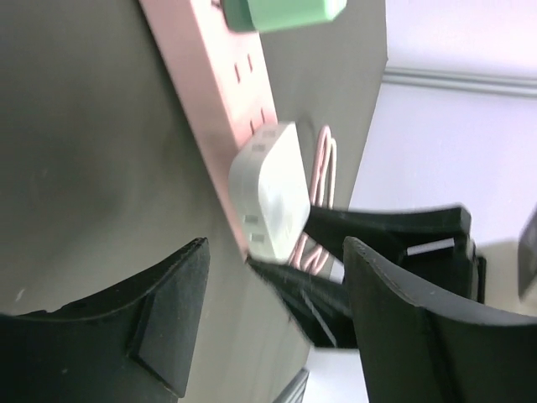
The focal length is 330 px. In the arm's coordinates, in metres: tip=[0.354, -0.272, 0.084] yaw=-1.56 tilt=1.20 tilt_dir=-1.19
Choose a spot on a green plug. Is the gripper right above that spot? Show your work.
Green plug: pixel (281, 13)
Spot straight below the gripper: (156, 213)
Gap right in the picture ≈ 0.024 m
Gap up in the picture ≈ 0.092 m
Picture right, in the arm's axes = (cos(yaw), sin(yaw)) = (cos(-1.56), sin(-1.56)) = (0.011, -1.000)
Picture up, in the arm's axes = (-sin(yaw), cos(yaw)) = (1.000, 0.011)
Move = gap right · picture right + gap up · picture up = 0.024 · (0.011, -1.000) + 0.092 · (1.000, 0.011) = (0.092, -0.023) m
Goal = tip + move = (0.354, -0.272) + (0.092, -0.023) = (0.446, -0.295) m
Distance to move = √(0.092² + (-0.023)²) = 0.095 m
Lined up (within 0.02 m)? 0.095 ≥ 0.02, so no
